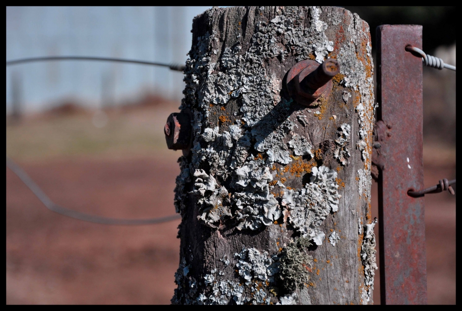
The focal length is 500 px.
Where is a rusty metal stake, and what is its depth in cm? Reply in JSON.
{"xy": [400, 168], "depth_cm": 45.9}
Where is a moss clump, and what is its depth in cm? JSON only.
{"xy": [294, 265], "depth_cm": 40.5}
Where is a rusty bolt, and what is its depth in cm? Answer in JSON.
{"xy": [311, 80], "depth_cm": 38.6}
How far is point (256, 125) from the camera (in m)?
0.416
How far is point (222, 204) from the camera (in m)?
0.420
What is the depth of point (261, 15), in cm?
42.1
